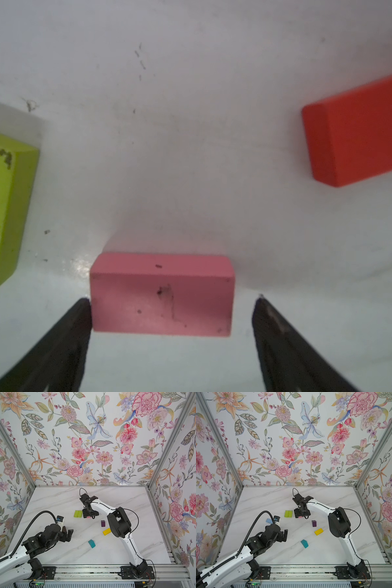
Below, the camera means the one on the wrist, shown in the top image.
* **wrist cam up-down from the gripper axis to the pink block located at (161, 295):** Up 1 centimetre
